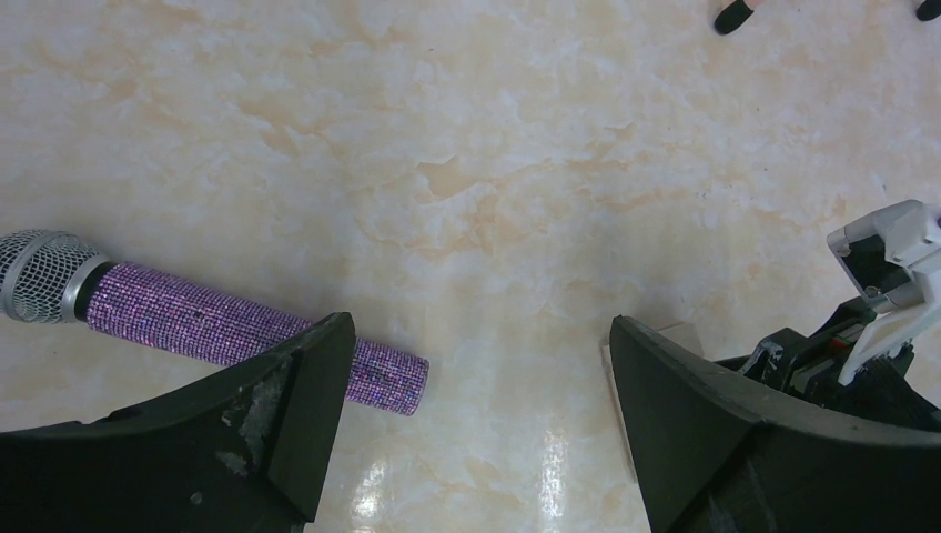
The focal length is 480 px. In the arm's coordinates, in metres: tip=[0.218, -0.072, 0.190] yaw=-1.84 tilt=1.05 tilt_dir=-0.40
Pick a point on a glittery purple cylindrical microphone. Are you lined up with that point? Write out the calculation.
Glittery purple cylindrical microphone: at (151, 308)
Going straight down, the gripper lands at: (416, 338)
Gap right in the image ≈ -0.145 m
Gap up in the image ≈ 0.013 m
Image right, in the arm's axes = (cos(yaw), sin(yaw)) = (cos(-1.84), sin(-1.84)) = (-0.266, -0.964)
Image up, in the arm's axes = (-sin(yaw), cos(yaw)) = (0.964, -0.266)
Move = gap right · image right + gap up · image up = -0.145 · (-0.266, -0.964) + 0.013 · (0.964, -0.266) = (0.051, 0.136) m
Target = tip + move = (0.218, -0.072) + (0.051, 0.136) = (0.269, 0.064) m
Length of the move = √(0.051² + 0.136²) = 0.145 m
Lined up (within 0.02 m)? 0.145 ≥ 0.02, so no
